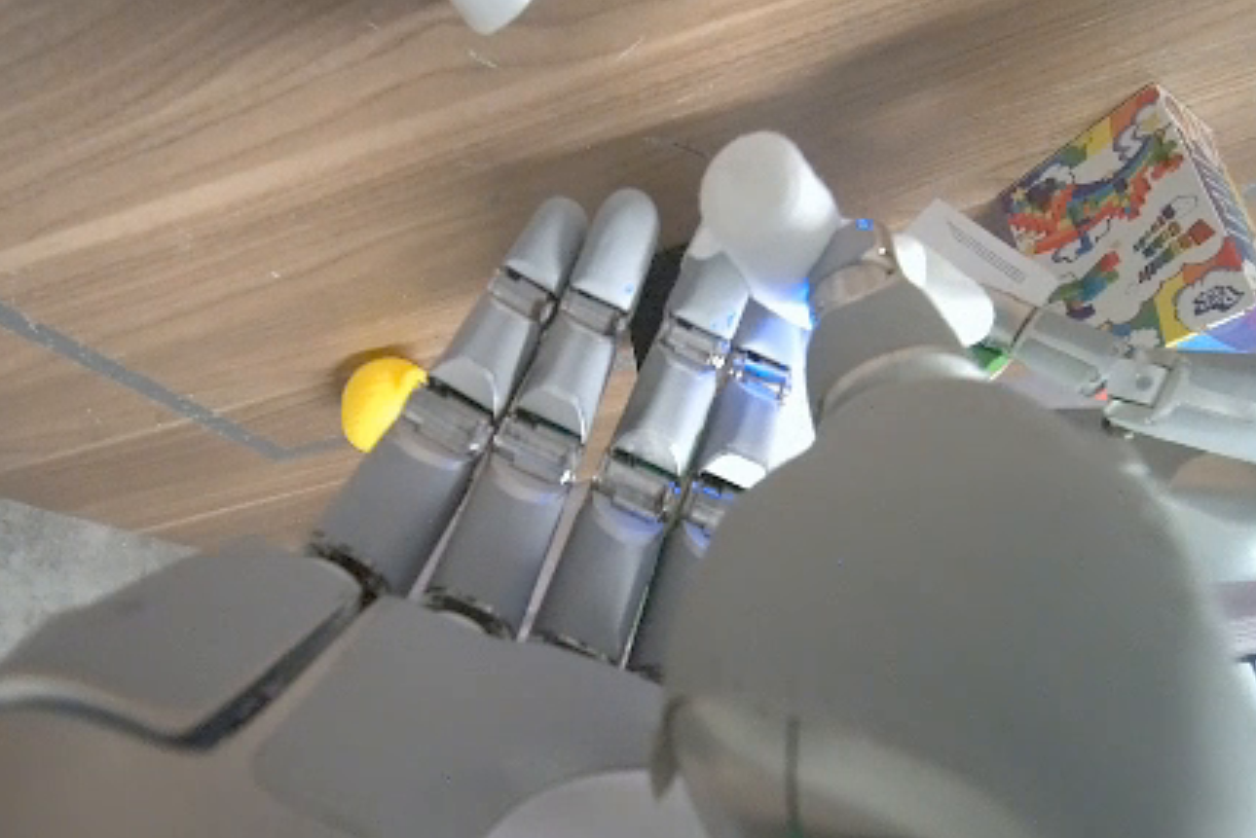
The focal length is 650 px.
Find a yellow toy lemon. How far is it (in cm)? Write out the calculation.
Position in the image: (381, 383)
Endpoints: (344, 434), (401, 360)
Span in the image = sqrt((401 - 344)^2 + (434 - 360)^2) = 93 px
True span ≈ 6.2 cm
Depth = focal length * true span / span in the image = 650 * 6.2 / 93 = 43.3 cm
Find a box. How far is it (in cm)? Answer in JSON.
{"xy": [1123, 211], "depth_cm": 35.1}
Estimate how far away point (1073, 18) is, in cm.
29.6
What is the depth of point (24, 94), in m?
0.243
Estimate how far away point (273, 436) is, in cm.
52.9
